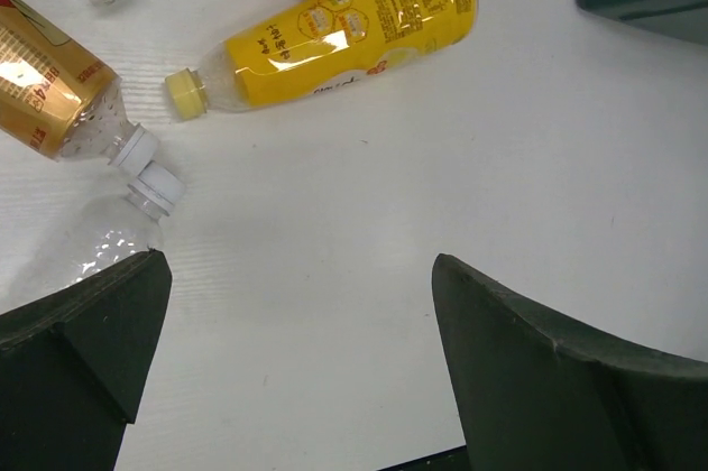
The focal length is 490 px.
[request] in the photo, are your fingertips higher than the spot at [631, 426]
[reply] Yes.
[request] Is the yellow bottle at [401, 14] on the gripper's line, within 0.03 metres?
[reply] No.
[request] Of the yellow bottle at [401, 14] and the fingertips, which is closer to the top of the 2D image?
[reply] The yellow bottle at [401, 14].
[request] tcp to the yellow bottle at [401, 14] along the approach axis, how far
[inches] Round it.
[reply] 9
